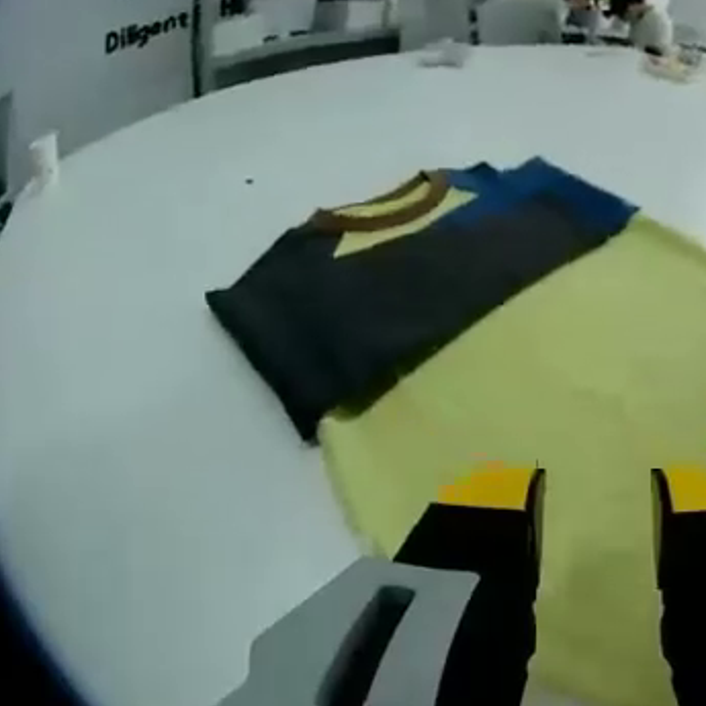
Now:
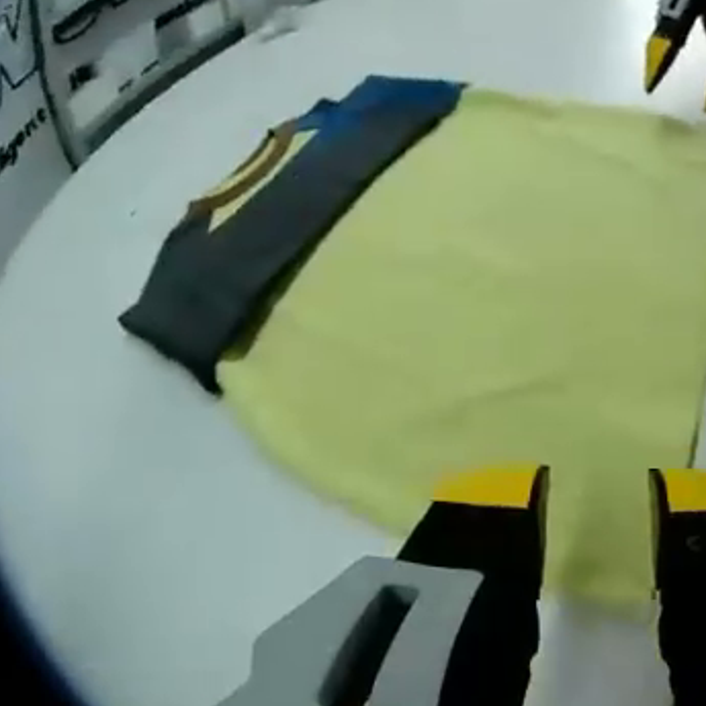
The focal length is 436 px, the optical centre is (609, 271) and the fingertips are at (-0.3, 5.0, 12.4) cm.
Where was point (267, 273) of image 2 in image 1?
[401, 343]
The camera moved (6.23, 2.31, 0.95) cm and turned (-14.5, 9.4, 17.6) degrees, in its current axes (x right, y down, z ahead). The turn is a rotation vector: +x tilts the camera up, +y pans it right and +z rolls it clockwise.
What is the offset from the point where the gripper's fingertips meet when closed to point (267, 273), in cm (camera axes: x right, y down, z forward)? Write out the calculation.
Same point in image 1: (401, 343)
Lens distortion: too large to triangulate
Depth by eye ≈ 20.8 cm
Right of the camera ≈ -21.3 cm
Down from the camera ≈ 0.1 cm
From the fingertips = (right, down, depth) - fingertips = (-21.3, 0.1, 20.8) - (-0.3, 5.0, 12.4) = (-21.0, -4.9, 8.4) cm
Is that point where the fingertips would close? no
